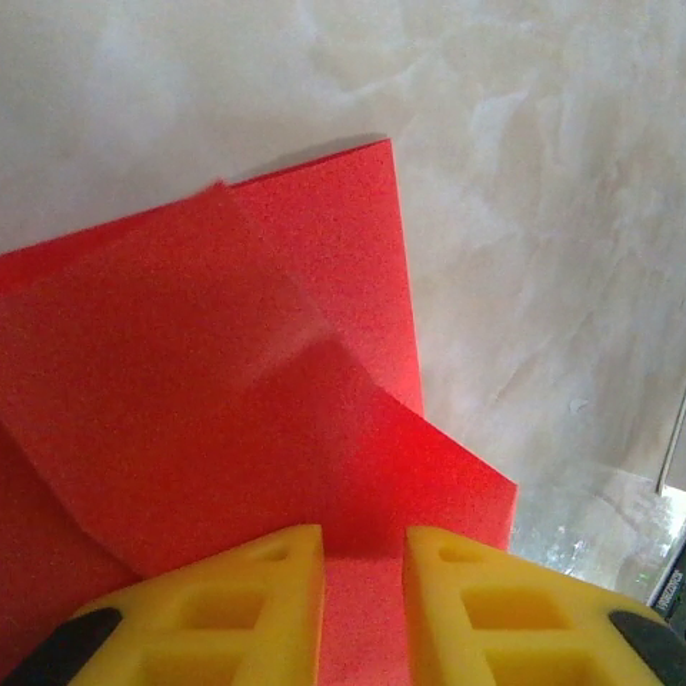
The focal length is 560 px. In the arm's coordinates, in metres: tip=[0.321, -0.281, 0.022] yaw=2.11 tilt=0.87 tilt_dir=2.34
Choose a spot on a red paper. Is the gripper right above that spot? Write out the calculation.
Red paper: at (190, 408)
Where the gripper would land: (345, 543)
Error right in the image ≈ -0.026 m
Error up in the image ≈ 0.032 m
Image right, in the arm's axes = (cos(yaw), sin(yaw)) = (cos(2.11), sin(2.11)) = (-0.513, 0.858)
Image up, in the arm's axes = (-sin(yaw), cos(yaw)) = (-0.858, -0.513)
Move = error right × image right + error up × image up = -0.026 × (-0.513, 0.858) + 0.032 × (-0.858, -0.513) = (-0.014, -0.039) m
Goal = tip + move = (0.321, -0.281) + (-0.014, -0.039) = (0.307, -0.320) m
Distance to move = √((-0.014)² + (-0.039)²) = 0.041 m
Lined up (within 0.02 m)? 0.041 ≥ 0.02, so no
